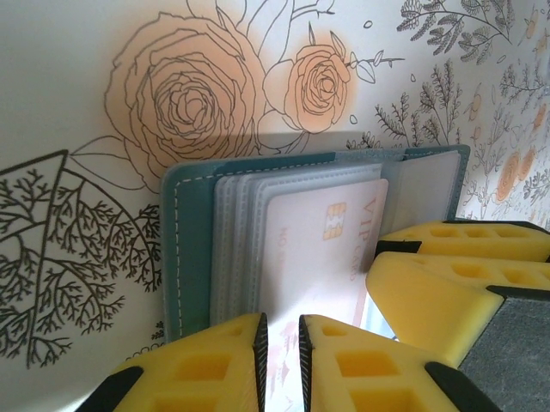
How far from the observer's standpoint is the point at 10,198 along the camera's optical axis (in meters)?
0.061

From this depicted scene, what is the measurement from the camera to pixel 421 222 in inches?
6.12

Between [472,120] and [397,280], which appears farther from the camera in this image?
[472,120]

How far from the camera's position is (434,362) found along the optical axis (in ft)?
0.205

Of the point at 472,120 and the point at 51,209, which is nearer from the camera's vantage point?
the point at 51,209

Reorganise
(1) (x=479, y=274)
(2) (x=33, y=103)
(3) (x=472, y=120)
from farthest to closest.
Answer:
(3) (x=472, y=120)
(1) (x=479, y=274)
(2) (x=33, y=103)

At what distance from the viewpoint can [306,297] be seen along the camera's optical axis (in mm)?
106

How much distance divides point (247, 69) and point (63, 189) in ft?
0.164

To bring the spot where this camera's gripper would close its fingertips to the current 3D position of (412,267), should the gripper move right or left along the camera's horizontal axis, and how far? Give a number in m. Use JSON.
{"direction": "right", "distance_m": 0.041}

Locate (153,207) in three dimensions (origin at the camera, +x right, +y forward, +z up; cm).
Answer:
(-2.9, 7.9, 0.0)

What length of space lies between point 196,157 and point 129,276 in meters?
0.033

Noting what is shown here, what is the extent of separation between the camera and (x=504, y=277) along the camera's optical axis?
0.319ft

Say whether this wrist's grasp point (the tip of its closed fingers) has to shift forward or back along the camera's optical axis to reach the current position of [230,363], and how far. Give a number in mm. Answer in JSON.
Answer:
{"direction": "back", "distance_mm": 29}

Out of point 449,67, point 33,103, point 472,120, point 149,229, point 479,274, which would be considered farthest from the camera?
point 472,120

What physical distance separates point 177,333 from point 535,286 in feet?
0.325

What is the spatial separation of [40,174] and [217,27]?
0.049m

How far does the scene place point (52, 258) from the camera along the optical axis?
0.068 m

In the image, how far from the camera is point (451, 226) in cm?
13.8

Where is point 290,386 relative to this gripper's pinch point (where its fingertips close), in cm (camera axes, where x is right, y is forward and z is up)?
(0.2, 2.4, -2.9)

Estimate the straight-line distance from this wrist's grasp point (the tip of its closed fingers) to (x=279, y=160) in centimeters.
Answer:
4.8

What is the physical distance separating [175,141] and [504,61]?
19.4cm

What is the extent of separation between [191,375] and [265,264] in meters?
0.032

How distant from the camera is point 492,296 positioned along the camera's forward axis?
8.7 cm

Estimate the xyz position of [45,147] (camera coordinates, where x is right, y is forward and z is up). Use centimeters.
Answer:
(-4.4, 6.2, 1.1)

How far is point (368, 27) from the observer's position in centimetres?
10.7

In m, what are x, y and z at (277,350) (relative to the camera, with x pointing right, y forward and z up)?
(0.000, 0.105, -0.046)

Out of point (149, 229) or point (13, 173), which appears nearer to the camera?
point (13, 173)
